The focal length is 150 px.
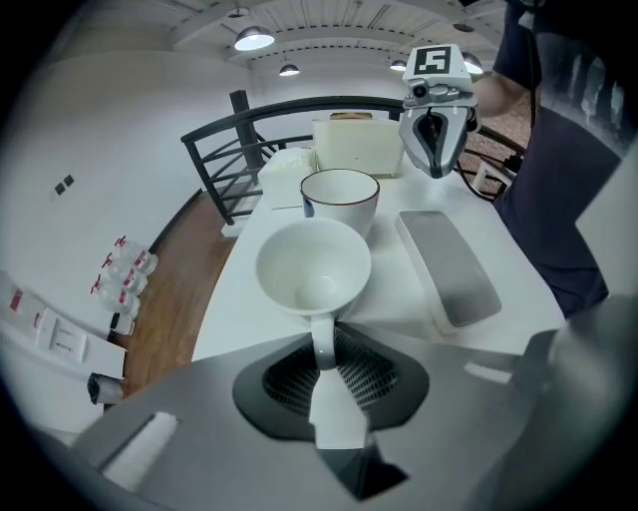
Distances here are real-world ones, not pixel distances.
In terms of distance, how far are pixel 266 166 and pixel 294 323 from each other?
25.5cm

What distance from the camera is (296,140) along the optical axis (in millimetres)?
811

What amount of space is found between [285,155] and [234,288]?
25.6cm

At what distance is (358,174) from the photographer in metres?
0.16

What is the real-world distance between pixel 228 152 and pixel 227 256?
0.86 m

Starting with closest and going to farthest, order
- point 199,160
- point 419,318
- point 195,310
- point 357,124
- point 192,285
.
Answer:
point 419,318, point 357,124, point 199,160, point 195,310, point 192,285

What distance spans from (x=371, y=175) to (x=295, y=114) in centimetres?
335.6

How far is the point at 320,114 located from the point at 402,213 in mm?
3550

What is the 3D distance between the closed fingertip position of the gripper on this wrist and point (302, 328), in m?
0.05

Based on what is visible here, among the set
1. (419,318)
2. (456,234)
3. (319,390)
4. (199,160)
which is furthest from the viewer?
(199,160)

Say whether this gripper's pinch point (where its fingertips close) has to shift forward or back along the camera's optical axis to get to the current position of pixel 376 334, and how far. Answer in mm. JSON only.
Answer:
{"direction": "back", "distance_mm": 26}

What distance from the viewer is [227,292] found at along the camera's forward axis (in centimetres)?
17.7

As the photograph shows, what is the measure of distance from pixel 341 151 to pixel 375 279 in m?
0.26

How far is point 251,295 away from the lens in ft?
0.57

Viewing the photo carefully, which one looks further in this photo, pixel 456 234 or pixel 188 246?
pixel 188 246

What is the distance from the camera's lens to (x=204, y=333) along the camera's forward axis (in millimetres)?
141

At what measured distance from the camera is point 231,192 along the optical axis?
6.353ft

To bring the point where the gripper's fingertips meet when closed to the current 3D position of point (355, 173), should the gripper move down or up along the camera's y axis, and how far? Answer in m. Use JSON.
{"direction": "up", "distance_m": 0.145}

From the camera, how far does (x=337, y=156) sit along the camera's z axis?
283mm

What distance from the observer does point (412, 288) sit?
0.17 m

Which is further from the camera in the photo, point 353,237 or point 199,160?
point 199,160

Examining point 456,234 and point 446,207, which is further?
point 446,207

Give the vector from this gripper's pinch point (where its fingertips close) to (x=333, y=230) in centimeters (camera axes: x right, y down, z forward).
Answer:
(0.1, -7.3, 1.4)

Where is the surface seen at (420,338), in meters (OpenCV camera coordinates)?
(0.101, 0.089, 0.129)

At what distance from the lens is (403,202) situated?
0.28m

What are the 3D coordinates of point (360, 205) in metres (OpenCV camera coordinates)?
(0.030, -0.039, 0.116)

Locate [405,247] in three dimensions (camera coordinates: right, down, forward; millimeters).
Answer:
(120, -10, 205)
